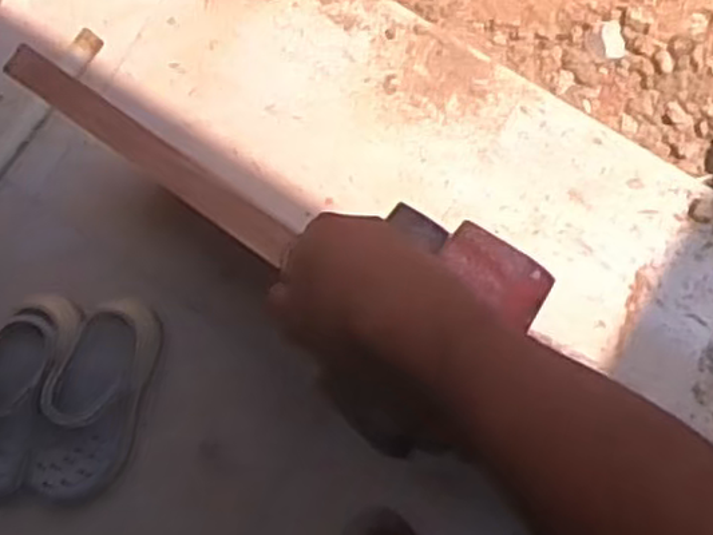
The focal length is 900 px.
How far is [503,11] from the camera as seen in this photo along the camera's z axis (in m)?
1.19

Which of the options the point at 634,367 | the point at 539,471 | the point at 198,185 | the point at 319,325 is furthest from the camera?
the point at 634,367

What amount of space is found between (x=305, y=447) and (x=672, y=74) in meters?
0.69

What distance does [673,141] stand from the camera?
1169 millimetres

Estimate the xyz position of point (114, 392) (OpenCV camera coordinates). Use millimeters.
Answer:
(-324, 167, 1198)

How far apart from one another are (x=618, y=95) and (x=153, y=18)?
0.65 meters

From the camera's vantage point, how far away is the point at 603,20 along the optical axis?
1172mm

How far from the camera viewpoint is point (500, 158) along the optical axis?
46.90 inches

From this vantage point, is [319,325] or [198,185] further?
[198,185]

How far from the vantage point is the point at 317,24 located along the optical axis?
4.012ft

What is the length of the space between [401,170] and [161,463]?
52.5cm

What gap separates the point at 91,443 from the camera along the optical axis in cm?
119.6

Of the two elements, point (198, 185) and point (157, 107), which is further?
point (157, 107)

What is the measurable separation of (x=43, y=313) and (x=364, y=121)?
509mm

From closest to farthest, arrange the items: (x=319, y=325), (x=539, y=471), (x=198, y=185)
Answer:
(x=539, y=471) → (x=319, y=325) → (x=198, y=185)

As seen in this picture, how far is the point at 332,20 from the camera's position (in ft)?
4.00

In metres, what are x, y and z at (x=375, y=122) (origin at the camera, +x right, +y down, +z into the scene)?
(0.025, -0.195, 1.212)

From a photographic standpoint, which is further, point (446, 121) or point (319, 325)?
point (446, 121)

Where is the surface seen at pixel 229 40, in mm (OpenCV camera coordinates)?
(-175, -312, 1238)

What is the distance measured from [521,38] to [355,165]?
275mm

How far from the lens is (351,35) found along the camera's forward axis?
3.996 ft

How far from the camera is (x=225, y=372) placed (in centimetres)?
123.8

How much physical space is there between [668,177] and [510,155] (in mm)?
199
